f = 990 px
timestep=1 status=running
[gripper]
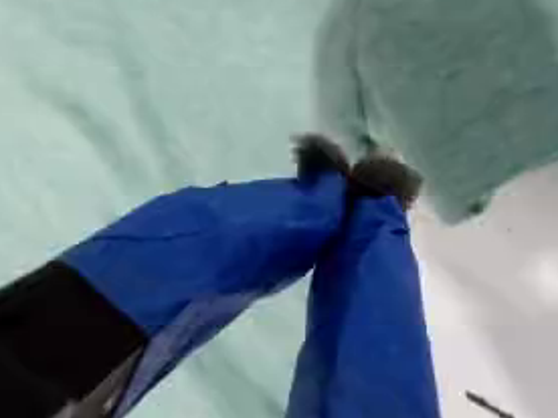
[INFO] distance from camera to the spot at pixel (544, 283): 26.5 cm
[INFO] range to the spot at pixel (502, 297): 27.4 cm
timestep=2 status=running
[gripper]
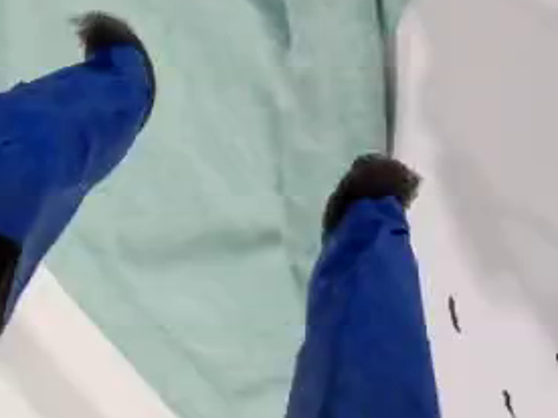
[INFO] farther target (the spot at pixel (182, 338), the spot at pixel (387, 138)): the spot at pixel (182, 338)
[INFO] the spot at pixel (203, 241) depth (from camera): 34.6 cm
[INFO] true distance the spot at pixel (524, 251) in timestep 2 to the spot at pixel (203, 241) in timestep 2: 11.8 cm
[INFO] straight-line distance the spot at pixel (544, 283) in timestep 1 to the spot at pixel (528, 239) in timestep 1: 1.3 cm
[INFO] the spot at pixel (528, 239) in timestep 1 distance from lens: 26.3 cm
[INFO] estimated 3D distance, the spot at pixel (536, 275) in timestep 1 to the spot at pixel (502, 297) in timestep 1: 1.3 cm
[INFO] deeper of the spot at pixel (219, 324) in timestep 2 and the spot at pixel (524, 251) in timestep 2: the spot at pixel (219, 324) in timestep 2
